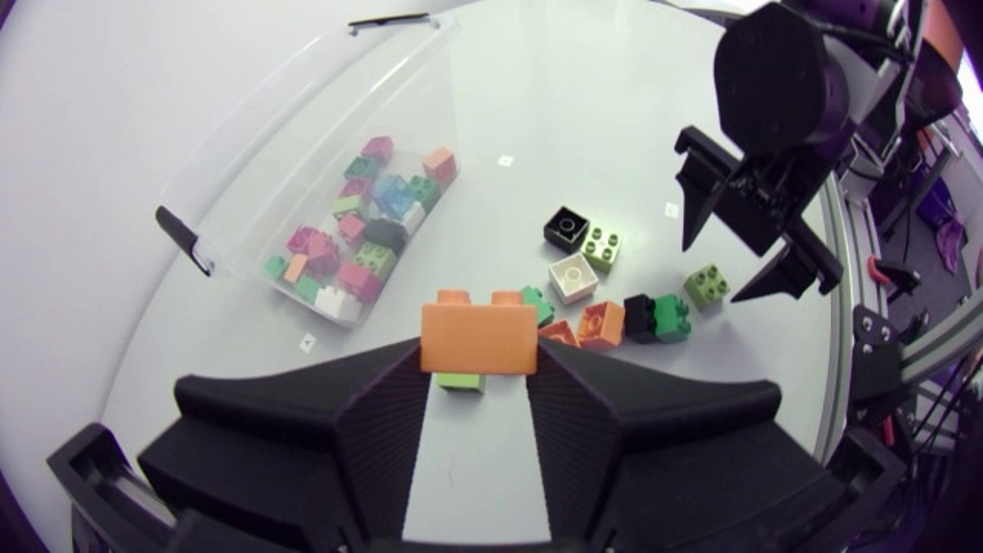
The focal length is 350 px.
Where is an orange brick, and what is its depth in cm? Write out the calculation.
Pixel: (479, 334)
Edges: (421, 332), (538, 332)
Size in pixels = 538 - 421 = 117 px
True size ~ 3.2 cm
Distance = focal length * true size / size in pixels = 350 * 3.2 / 117 = 9.6 cm
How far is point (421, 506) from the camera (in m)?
0.218
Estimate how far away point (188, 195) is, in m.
0.238
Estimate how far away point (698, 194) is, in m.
0.218
